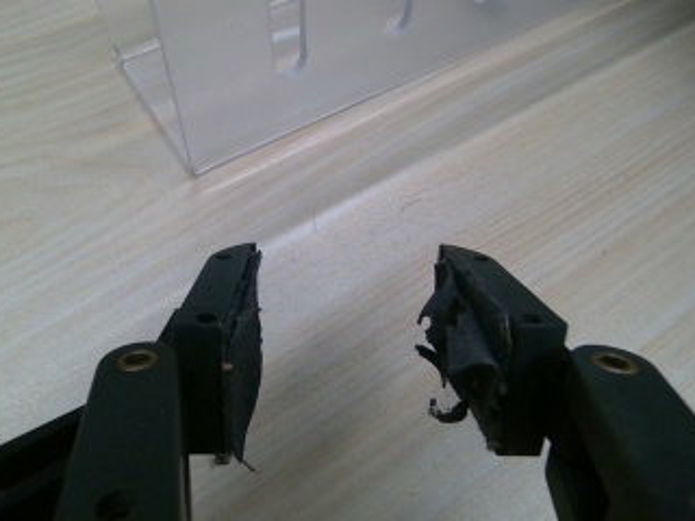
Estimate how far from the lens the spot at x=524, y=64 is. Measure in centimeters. It's about 20.1 cm away.
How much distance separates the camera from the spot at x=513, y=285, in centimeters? About 8.6 cm from the camera.
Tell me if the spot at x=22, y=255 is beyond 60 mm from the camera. yes
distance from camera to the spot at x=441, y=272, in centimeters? I'd say 10.3 cm.
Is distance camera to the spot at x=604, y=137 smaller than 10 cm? no
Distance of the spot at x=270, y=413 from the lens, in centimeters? Around 12.4 cm.
